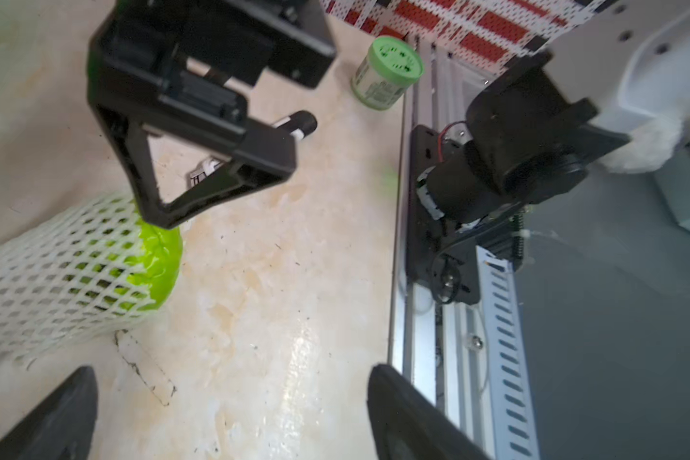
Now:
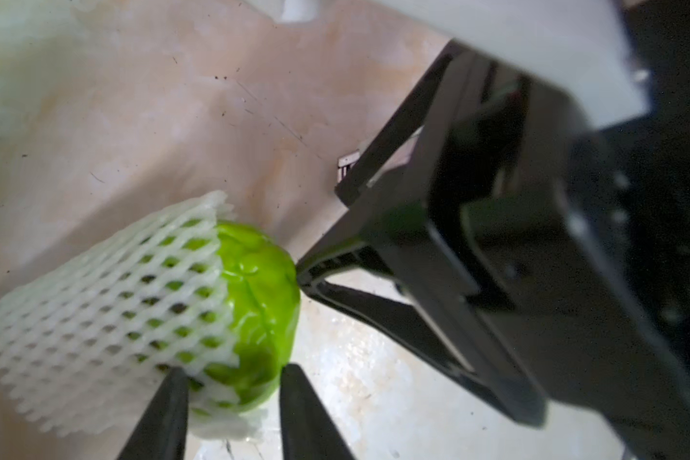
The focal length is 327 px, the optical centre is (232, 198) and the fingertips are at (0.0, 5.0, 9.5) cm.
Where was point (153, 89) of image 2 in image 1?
[56, 148]
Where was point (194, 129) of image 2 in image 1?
[89, 169]
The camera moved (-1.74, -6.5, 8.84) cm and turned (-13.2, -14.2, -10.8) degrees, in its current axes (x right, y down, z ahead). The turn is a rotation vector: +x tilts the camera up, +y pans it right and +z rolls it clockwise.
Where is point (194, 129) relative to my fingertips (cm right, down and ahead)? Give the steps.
In image 1: (89, 169)
Lens distortion: small
Corrected for the turn = (89, 169) rotated by (13.2, 14.2, 10.8) degrees = (187, 76)
Disparity in y = 76 - 129 = -53 px
Pixels from centre = 76 - 198 = -122 px
Depth = (focal length × move down - pixels from centre × move ahead) / disparity = (327 × (-6.5) - (-122) × 8.84) / (-53) = (-2125.5 - (-1078.48)) / (-53) = -1047.02 / (-53) = 19.8 cm
Right of the camera ≈ -2.3 cm
Down from the camera ≈ -3.9 cm
From the fingertips = (right, down, depth) - fingertips = (-2.3, -3.9, 19.8) - (0.0, 5.0, 9.5) = (-2.3, -8.9, 10.3) cm
If I closed now, would that point be between the fingertips? no
